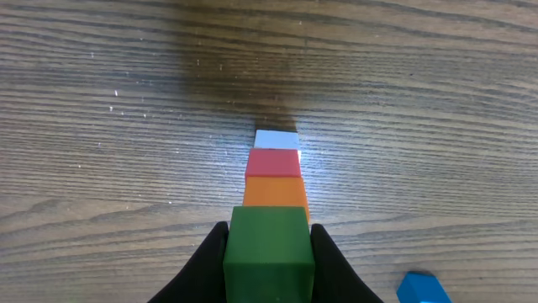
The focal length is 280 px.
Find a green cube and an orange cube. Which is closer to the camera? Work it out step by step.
Green cube: pixel (267, 256), depth ~ 7.9 cm
Orange cube: pixel (270, 192), depth ~ 11.5 cm
Depths: 7.9 < 11.5
Closer to the camera: green cube
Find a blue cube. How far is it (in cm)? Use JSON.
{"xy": [421, 289], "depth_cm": 20.8}
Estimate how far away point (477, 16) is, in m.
0.142
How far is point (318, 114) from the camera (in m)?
0.166
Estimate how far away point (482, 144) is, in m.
0.172
